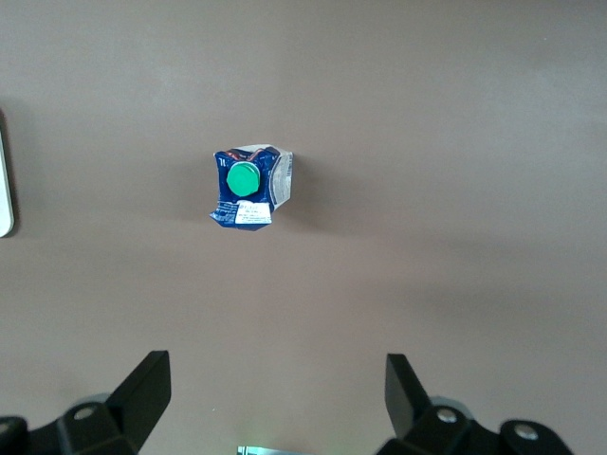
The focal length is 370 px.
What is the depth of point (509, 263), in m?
0.570
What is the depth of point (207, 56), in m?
0.519
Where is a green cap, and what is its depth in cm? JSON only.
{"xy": [243, 174], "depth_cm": 35.7}
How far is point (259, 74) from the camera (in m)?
0.521
